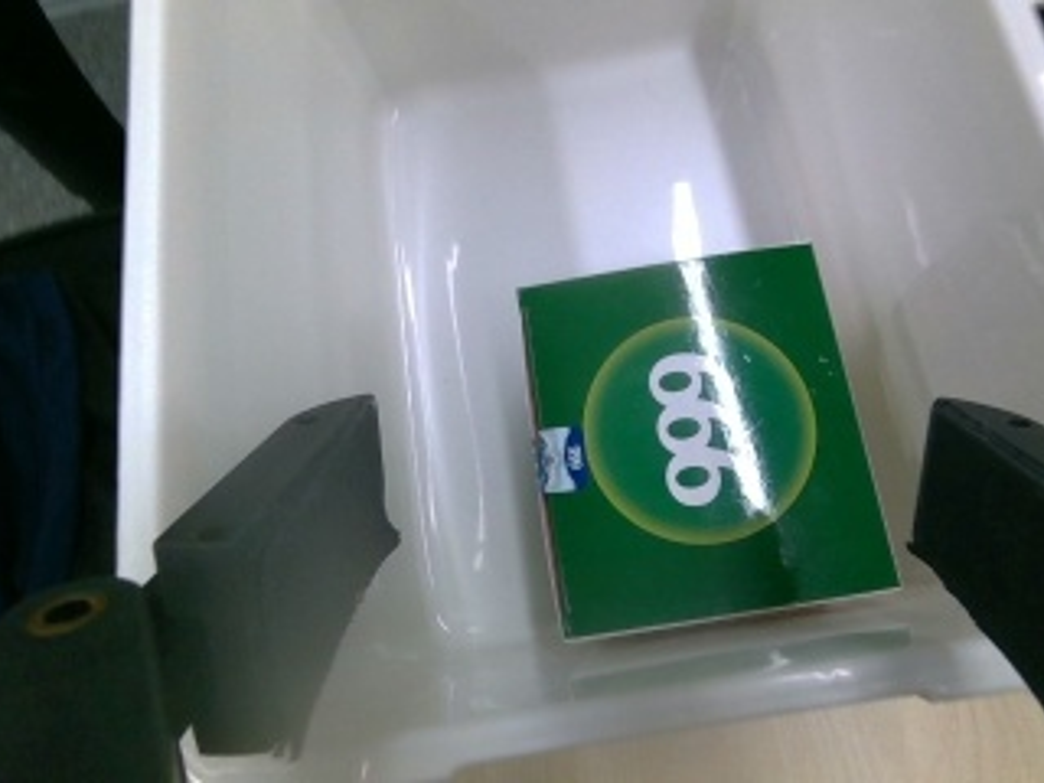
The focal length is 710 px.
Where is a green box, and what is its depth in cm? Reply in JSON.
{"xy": [716, 520], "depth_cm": 15.7}
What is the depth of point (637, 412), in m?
0.17
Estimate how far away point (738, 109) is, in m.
0.27
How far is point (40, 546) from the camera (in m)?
0.30
